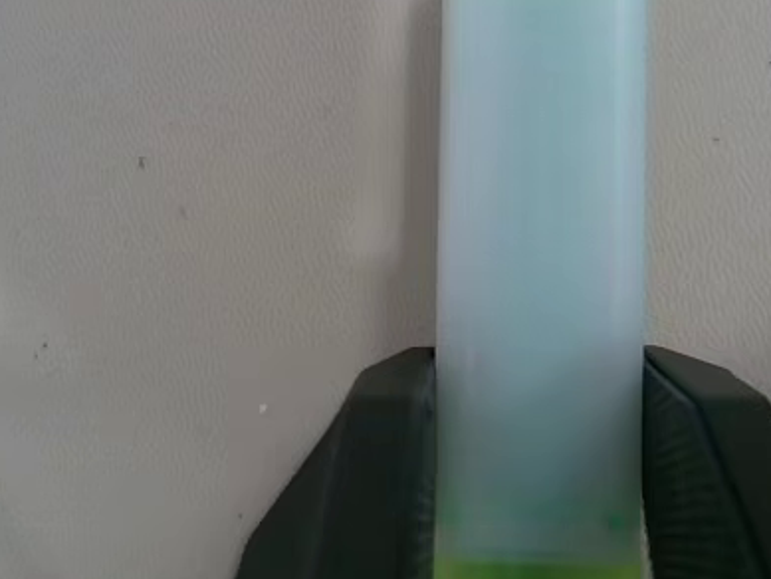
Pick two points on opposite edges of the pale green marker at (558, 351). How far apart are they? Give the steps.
Physical size ~ 2.5 cm
Endpoints: (437, 350), (641, 352)
Size in pixels = sqrt((641 - 437)**2 + (352 - 350)**2) = 204 px
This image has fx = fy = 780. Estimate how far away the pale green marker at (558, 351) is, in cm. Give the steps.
Distance from the camera = focal length * physical size / size in pixels = 780 * 2.5 / 204 = 9.6 cm
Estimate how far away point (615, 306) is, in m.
0.093
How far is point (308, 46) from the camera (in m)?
0.102
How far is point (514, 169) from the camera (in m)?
0.096
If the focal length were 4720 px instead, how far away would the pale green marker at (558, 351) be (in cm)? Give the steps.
Distance from the camera = focal length * physical size / size in pixels = 4720 * 2.5 / 204 = 57.8 cm
